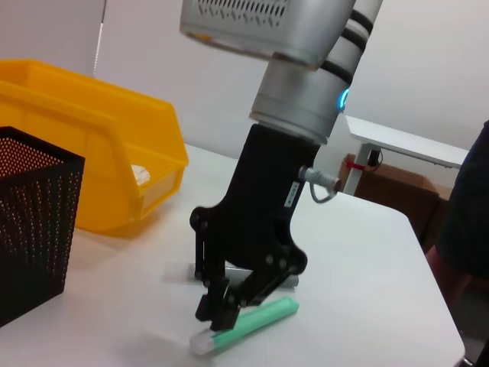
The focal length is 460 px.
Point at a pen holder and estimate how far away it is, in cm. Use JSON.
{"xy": [41, 175], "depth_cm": 28.4}
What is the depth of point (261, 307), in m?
0.38
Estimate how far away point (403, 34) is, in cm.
258.0
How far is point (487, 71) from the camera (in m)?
2.60
